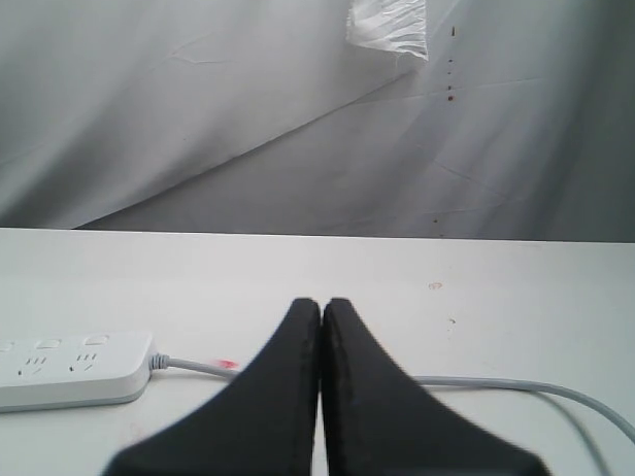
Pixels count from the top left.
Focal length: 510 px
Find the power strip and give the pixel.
63,369
